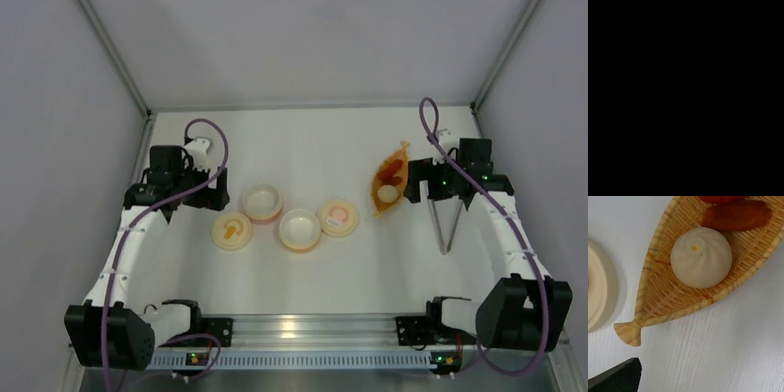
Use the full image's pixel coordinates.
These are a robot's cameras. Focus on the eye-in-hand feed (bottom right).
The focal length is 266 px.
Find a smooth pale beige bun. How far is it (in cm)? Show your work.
Pixel: (701, 258)
Edge pixels: (674, 274), (728, 242)
Apparent size = √((728 - 674)² + (274 - 242)²) = 63 px
Real size ≈ 5.8 cm
Distance from the camera = focal length × real size / apparent size = 266 × 5.8 / 63 = 24.5 cm
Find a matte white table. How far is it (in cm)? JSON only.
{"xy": [712, 385], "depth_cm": 29.8}
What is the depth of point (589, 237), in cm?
29.8
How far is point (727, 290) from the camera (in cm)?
25.1
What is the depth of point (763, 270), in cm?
27.5
